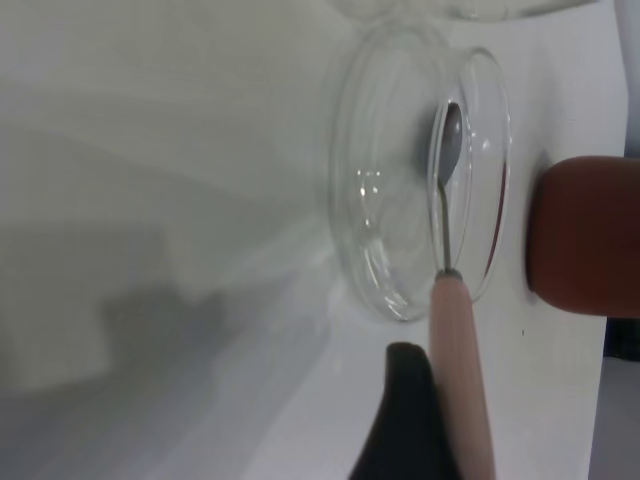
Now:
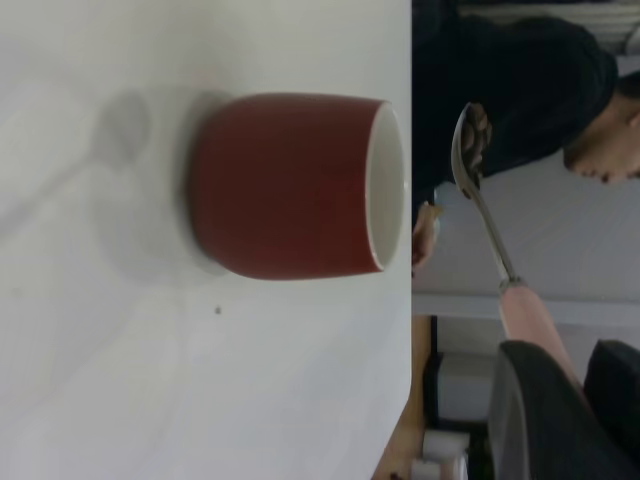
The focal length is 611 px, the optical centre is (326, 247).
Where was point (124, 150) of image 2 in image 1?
[513, 164]
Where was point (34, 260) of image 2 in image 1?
[475, 208]
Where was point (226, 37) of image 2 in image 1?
[557, 121]
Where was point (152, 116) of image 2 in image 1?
[525, 150]
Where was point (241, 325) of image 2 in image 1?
[526, 359]
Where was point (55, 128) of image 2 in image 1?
[498, 126]
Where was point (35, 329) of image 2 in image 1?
[466, 258]
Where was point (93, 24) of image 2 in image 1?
[520, 70]
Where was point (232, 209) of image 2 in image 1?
[575, 232]
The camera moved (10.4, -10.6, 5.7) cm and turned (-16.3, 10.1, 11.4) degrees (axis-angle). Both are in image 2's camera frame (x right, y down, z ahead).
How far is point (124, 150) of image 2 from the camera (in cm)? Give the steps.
Match in image 1: (513, 164)
Lens distortion: small
With the camera's turn undone = (513, 164) rotated by (16.3, -10.1, -11.4) degrees = (373, -46)
Shift in x = 373 - 124 = 249 px
Pixels from centre = 373 - 326 = 47 px
Depth = (focal length * move right - pixels from centre * move ahead) / shift = (611 * 10.4 - 47 * 5.7) / 249 = (6354.4 - 267.9) / 249 = 6086.5 / 249 = 24.4 cm
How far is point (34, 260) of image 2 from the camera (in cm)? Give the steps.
Match in image 1: (475, 208)
Lens distortion: small
With the camera's turn undone = (475, 208) rotated by (16.3, -10.1, -11.4) degrees = (342, 10)
Shift in x = 342 - 34 = 308 px
Pixels from centre = 342 - 326 = 16 px
Depth = (focal length * move right - pixels from centre * move ahead) / shift = (611 * 10.4 - 16 * 5.7) / 308 = (6354.4 - 91.2) / 308 = 6263.2 / 308 = 20.3 cm
